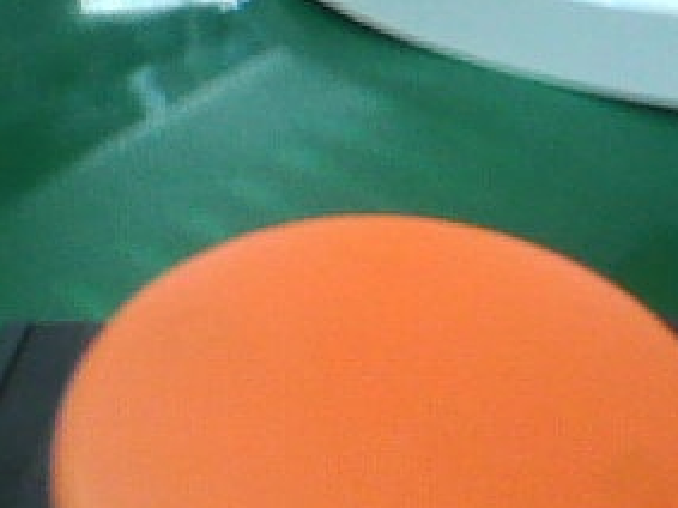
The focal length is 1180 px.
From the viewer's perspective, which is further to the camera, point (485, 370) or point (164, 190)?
point (164, 190)

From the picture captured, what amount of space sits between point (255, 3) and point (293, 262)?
34.4cm

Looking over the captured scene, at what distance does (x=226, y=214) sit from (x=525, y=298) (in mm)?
223

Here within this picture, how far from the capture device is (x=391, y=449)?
3.22 inches

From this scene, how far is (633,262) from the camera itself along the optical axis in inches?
11.05

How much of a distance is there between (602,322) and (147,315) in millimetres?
35

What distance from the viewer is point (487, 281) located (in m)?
0.096

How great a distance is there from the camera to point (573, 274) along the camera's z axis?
3.84 inches

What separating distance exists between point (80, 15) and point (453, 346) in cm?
36.9

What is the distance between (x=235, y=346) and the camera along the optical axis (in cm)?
8.9

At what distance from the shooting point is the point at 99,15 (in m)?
0.430

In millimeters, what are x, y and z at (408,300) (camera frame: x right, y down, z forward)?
(5, 4, 93)

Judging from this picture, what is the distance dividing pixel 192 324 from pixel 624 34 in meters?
0.259

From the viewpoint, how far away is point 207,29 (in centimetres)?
41.0

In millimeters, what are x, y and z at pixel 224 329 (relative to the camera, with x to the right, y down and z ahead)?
(-9, 6, 91)

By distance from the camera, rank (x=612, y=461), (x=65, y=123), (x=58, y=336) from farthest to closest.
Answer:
1. (x=65, y=123)
2. (x=58, y=336)
3. (x=612, y=461)

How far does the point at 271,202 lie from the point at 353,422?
0.766 feet

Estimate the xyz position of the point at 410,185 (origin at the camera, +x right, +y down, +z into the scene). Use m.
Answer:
(0.019, -0.018, 0.315)

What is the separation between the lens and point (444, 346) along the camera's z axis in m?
0.090

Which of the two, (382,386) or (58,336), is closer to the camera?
(382,386)

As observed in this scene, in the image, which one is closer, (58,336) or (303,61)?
(58,336)

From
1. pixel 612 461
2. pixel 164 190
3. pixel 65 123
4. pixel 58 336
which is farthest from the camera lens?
pixel 65 123

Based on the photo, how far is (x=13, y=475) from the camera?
0.097 metres
